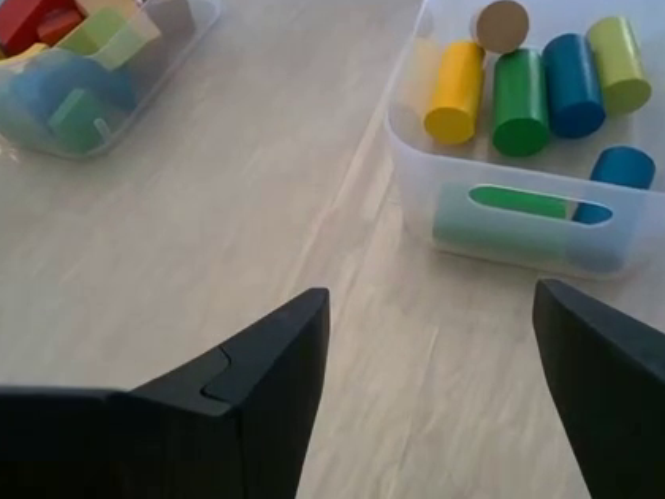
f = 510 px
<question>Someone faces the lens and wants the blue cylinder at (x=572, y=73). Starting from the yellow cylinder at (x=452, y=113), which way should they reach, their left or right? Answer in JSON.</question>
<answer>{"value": "left"}</answer>
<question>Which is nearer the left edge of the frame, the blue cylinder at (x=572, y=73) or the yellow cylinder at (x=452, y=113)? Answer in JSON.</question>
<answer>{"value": "the yellow cylinder"}</answer>
